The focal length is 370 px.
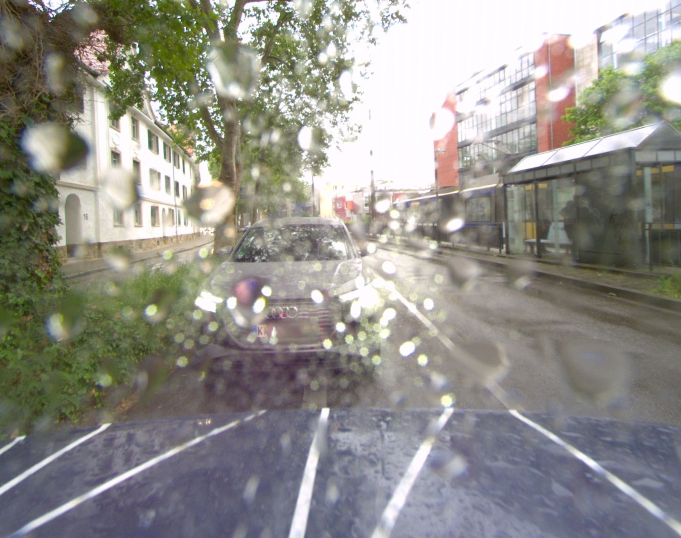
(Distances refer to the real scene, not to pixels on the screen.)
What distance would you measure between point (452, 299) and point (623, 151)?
5.17 m

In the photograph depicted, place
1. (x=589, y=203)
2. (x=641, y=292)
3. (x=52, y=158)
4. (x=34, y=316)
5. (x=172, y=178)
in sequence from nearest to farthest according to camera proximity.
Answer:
1. (x=34, y=316)
2. (x=52, y=158)
3. (x=641, y=292)
4. (x=589, y=203)
5. (x=172, y=178)

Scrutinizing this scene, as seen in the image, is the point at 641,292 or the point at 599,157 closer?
the point at 641,292

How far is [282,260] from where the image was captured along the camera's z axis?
18.5ft

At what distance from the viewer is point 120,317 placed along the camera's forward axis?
18.0 ft

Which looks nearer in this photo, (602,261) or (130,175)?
(602,261)

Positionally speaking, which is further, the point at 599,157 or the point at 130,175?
the point at 130,175

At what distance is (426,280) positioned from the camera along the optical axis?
32.4ft

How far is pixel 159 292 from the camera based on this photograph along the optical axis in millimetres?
6900

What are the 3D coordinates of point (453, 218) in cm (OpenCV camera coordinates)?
(626, -290, 2055)

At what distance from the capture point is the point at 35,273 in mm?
3282

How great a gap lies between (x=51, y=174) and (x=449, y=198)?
65.2 ft

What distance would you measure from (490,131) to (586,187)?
3512 cm

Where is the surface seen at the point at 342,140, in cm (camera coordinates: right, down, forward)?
(3, -655, 1798)

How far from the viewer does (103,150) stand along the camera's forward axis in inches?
767

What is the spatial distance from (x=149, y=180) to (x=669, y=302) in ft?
96.5

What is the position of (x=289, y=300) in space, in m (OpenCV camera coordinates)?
(-0.47, 0.27, 3.32)

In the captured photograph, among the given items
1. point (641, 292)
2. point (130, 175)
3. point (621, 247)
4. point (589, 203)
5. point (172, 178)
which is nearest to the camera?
point (641, 292)

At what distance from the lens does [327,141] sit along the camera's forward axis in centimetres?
2002

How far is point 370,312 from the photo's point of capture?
361 centimetres

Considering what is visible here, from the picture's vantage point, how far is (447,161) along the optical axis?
156 ft

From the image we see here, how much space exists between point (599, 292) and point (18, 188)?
358 inches

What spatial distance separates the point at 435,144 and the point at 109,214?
139 ft
